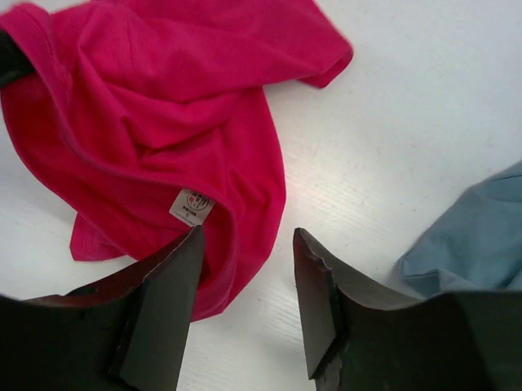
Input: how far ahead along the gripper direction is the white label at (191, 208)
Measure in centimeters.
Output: Roughly 5.6 cm ahead of the tips.
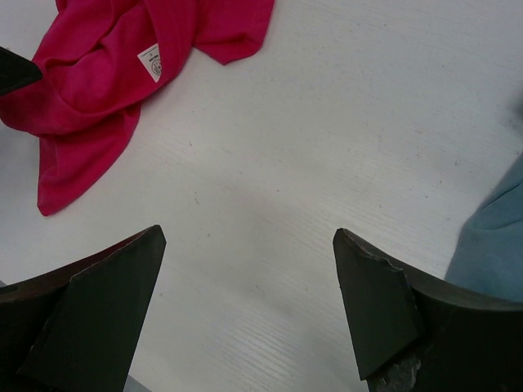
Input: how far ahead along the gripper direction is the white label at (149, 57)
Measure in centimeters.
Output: Roughly 22.8 cm ahead of the tips.
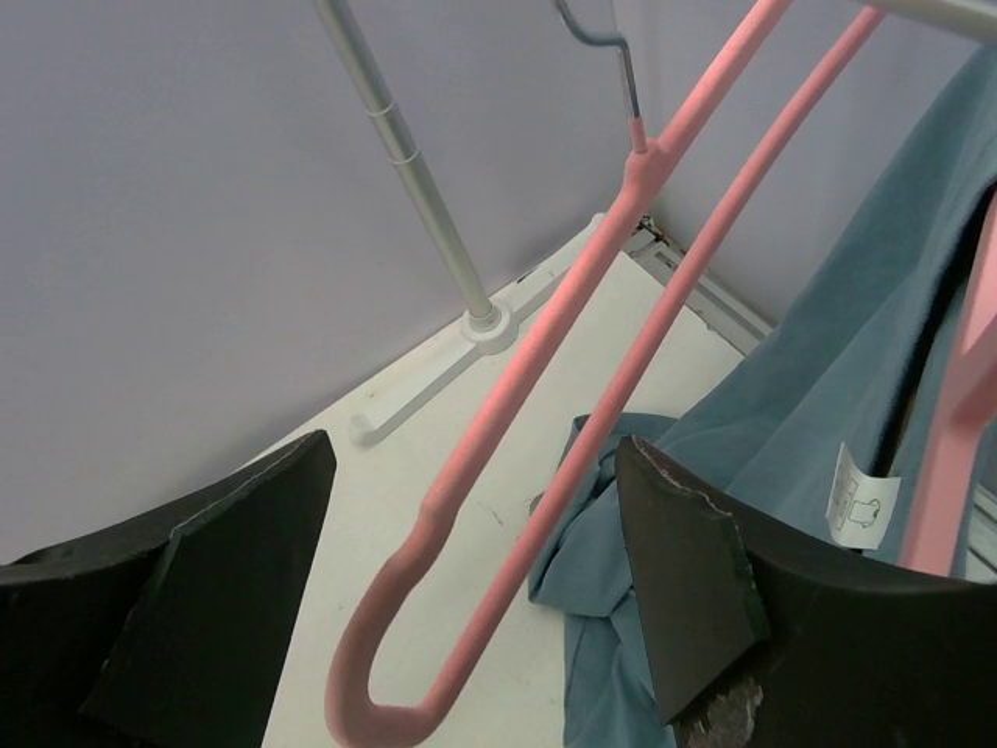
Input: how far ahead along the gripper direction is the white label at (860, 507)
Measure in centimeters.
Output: Roughly 0.7 cm ahead of the tips.
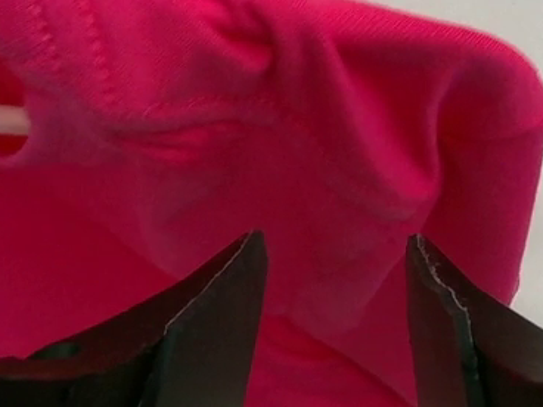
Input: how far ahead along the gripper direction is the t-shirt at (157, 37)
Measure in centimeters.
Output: Roughly 2.2 cm ahead of the tips.
